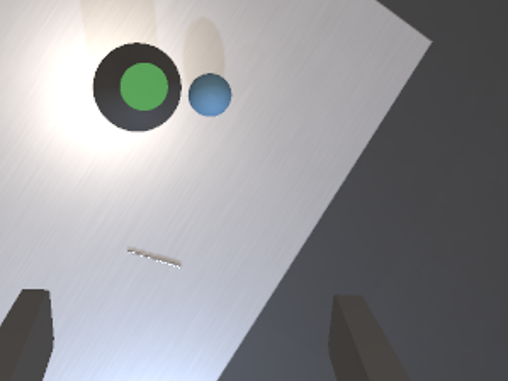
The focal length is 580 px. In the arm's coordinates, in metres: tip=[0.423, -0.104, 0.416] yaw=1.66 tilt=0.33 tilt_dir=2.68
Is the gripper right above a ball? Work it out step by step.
Ball: at (209, 94)
Going straight down, the gripper lands at: (112, 139)
Offset right in the image ≈ 0.084 m
Offset up in the image ≈ 0.042 m
Image right, in the arm's axes = (cos(yaw), sin(yaw)) = (cos(1.66), sin(1.66)) = (-0.089, 0.996)
Image up, in the arm's axes = (-sin(yaw), cos(yaw)) = (-0.996, -0.089)
Move = offset right * image right + offset up * image up = 0.084 * (-0.089, 0.996) + 0.042 * (-0.996, -0.089) = (-0.049, 0.080) m
Target = tip + move = (0.423, -0.104) + (-0.049, 0.080) = (0.374, -0.024) m
Distance to move = sqrt((-0.049)^2 + 0.080^2) = 0.094 m
Lined up (within 0.02 m)? 0.094 >= 0.02, so no
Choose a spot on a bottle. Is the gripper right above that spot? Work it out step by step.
Bottle: at (136, 87)
Going straight down, the gripper lands at: (112, 139)
Offset right in the image ≈ 0.009 m
Offset up in the image ≈ 0.046 m
Image right, in the arm's axes = (cos(yaw), sin(yaw)) = (cos(1.66), sin(1.66)) = (-0.089, 0.996)
Image up, in the arm's axes = (-sin(yaw), cos(yaw)) = (-0.996, -0.089)
Move = offset right * image right + offset up * image up = 0.009 * (-0.089, 0.996) + 0.046 * (-0.996, -0.089) = (-0.047, 0.005) m
Target = tip + move = (0.423, -0.104) + (-0.047, 0.005) = (0.376, -0.099) m
Distance to move = sqrt((-0.047)^2 + 0.005^2) = 0.047 m
Lined up (within 0.02 m)? 0.047 >= 0.02, so no
